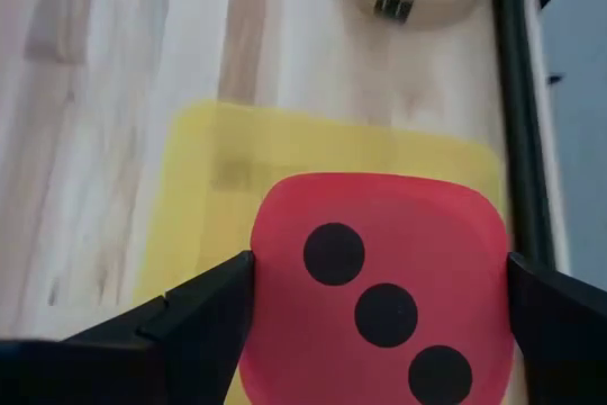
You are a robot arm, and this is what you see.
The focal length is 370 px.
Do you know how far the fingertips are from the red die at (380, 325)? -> The red die at (380, 325) sits 1.8 cm from the gripper's fingertips.
